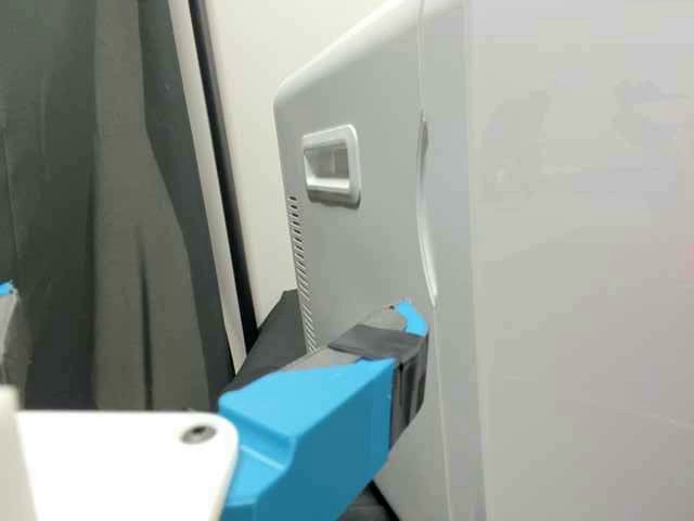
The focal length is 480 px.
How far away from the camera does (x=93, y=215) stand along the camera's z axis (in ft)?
2.697

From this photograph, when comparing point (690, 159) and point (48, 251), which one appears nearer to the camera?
point (690, 159)

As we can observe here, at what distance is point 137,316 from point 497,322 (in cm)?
78.8

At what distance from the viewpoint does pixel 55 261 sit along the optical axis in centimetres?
82.8

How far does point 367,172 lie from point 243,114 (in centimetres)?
73.3

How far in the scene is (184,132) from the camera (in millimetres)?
835

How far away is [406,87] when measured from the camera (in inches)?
8.41

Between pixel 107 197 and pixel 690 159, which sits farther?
pixel 107 197

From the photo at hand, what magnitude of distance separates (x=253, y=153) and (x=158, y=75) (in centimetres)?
21.2

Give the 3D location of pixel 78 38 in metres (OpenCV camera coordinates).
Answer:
(-0.415, -0.350, 0.769)

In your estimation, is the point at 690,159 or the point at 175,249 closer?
the point at 690,159

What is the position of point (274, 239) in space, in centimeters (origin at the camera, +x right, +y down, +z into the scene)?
(-14.2, -4.7, 98.6)

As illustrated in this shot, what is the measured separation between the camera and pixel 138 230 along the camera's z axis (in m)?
0.832

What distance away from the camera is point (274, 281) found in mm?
1005

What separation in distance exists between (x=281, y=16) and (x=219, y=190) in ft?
1.104

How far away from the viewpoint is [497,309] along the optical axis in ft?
0.665

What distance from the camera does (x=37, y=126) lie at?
78.5 centimetres

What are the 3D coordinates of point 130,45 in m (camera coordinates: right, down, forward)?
(-0.337, -0.342, 0.775)

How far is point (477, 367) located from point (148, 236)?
2.438 feet

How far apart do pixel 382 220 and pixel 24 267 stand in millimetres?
789

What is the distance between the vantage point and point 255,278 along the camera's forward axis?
1003 mm
